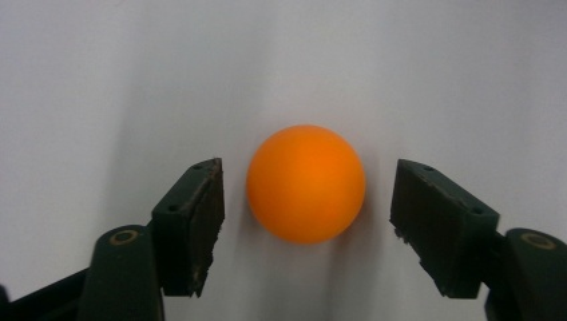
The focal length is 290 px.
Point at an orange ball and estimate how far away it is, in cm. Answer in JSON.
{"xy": [306, 183], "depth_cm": 8.5}
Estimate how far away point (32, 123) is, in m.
0.14
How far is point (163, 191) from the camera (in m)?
0.13
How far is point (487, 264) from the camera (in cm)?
6.5
